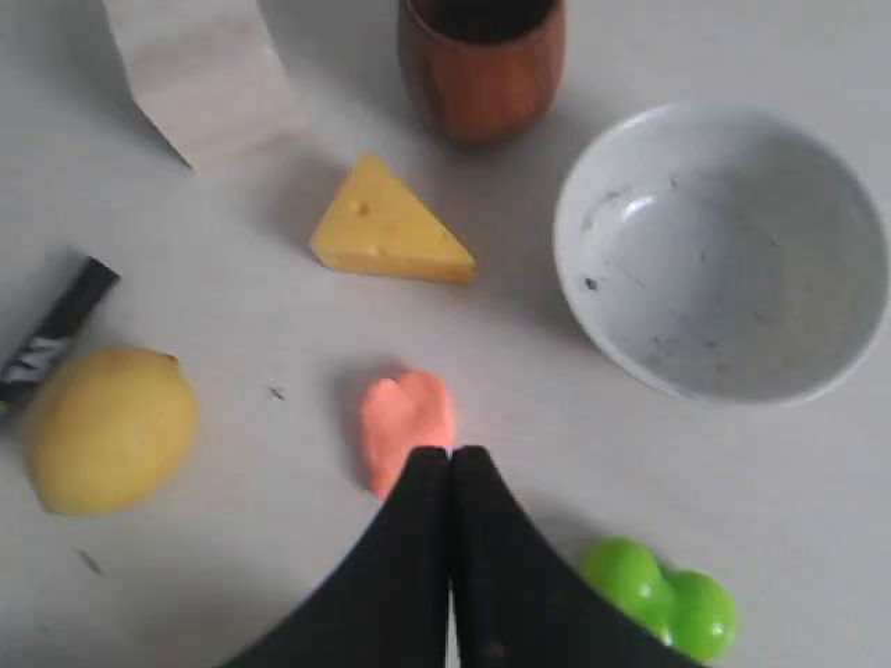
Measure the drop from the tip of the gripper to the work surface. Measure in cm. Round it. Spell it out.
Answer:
nineteen centimetres
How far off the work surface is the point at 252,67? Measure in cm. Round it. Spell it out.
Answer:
six centimetres
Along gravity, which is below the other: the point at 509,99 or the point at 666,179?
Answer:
the point at 666,179
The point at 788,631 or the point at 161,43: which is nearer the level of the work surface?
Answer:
the point at 788,631
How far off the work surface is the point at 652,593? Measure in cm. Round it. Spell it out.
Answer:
three centimetres
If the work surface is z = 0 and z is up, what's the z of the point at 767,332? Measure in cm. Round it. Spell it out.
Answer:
two centimetres
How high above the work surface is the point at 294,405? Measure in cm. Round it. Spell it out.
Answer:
zero centimetres
